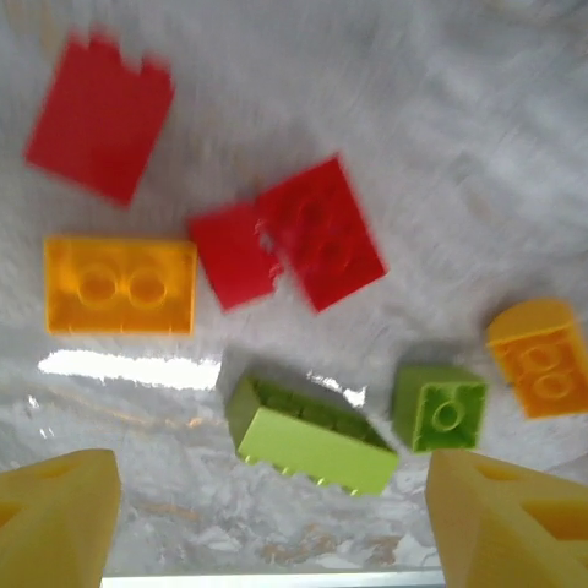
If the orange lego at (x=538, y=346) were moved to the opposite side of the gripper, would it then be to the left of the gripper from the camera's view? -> Yes.
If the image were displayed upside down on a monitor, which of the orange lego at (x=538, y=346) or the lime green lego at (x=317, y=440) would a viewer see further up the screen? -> The lime green lego.
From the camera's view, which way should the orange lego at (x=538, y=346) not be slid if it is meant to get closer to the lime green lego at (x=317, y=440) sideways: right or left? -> Right.
